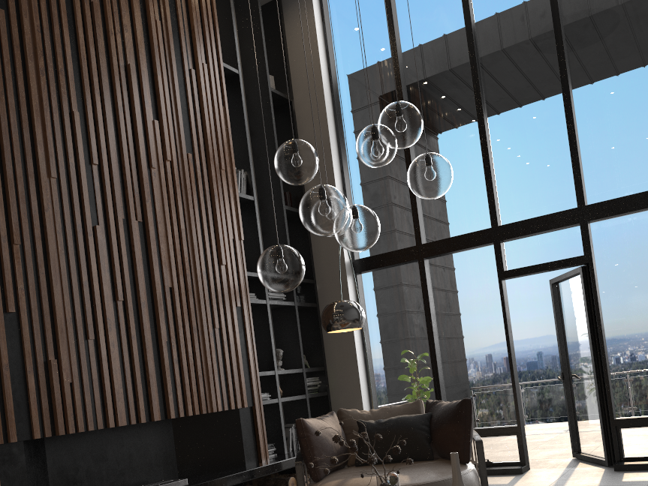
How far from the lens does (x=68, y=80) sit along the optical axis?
522 centimetres

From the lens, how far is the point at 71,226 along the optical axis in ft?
16.1

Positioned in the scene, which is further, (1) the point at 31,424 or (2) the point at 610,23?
(2) the point at 610,23

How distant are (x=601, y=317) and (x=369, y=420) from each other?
98.4 inches

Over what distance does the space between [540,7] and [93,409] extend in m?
5.67

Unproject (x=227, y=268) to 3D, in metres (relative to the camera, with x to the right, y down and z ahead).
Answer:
(-0.89, 0.24, 6.21)

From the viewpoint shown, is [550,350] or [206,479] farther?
[550,350]

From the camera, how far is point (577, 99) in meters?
6.67

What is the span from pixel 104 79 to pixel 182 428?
296 centimetres

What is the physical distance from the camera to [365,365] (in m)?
7.46

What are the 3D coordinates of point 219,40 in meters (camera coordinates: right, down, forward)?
(-1.02, -1.94, 6.93)

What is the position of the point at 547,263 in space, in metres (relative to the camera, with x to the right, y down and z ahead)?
(2.20, 0.20, 6.49)

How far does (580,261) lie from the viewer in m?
6.33

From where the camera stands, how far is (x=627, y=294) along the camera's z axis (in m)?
6.16

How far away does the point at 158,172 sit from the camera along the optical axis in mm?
5764

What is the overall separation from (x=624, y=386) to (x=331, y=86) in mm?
4674

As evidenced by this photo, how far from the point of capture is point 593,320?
6272 mm

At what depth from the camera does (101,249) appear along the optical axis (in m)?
5.04

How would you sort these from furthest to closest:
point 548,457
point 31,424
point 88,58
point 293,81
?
1. point 293,81
2. point 548,457
3. point 88,58
4. point 31,424

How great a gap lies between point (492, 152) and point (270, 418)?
3.61 meters

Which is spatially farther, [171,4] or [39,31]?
[171,4]

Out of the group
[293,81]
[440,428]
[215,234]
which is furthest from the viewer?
[293,81]

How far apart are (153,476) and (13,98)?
3098 mm
